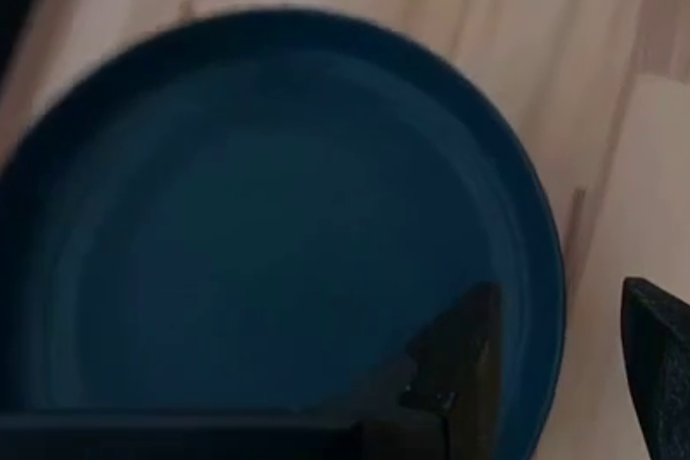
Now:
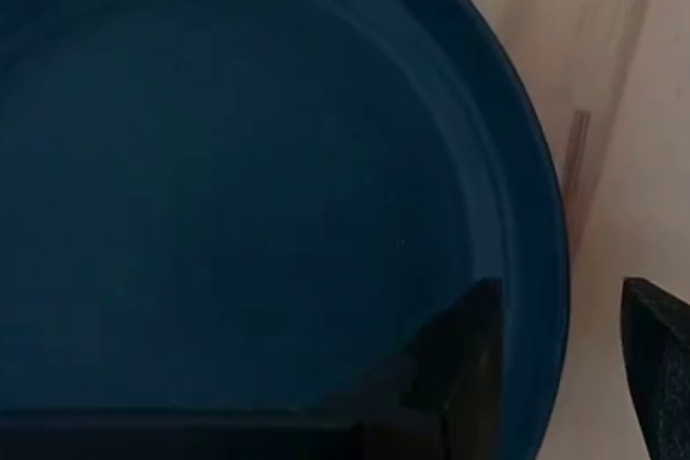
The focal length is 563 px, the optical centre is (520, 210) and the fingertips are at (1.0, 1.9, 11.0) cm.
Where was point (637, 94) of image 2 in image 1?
[621, 174]
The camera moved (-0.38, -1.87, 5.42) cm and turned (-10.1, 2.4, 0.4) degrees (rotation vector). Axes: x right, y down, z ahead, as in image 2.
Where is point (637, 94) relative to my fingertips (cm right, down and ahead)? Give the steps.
Match in image 1: (621, 174)
Lens distortion: small
With the camera's turn undone = (621, 174) rotated by (10.1, -2.4, -0.4) degrees = (599, 72)
Shift in x = 599 − 637 = -38 px
Pixels from centre = 599 − 520 = 79 px
Depth = (focal length × move right − pixels from centre × move ahead) ÷ shift = (563 × (-0.38) − 79 × 5.42) ÷ (-38) = (-213.94 − 428.18) ÷ (-38) = -642.12 ÷ (-38) = 16.9 cm
Right of the camera = (x − centre x) × depth ÷ focal length = (637 − 520) × 16.9 ÷ 563 = 3.5 cm
Down from the camera = (y − centre y) × depth ÷ focal length = (94 − 210) × 16.9 ÷ 563 = -3.5 cm
Offset = (right, down, depth) − fingertips = (3.5, -3.5, 16.9) − (1.0, 1.9, 11.0) = (2.5, -5.4, 5.9) cm
Between the fingers? no
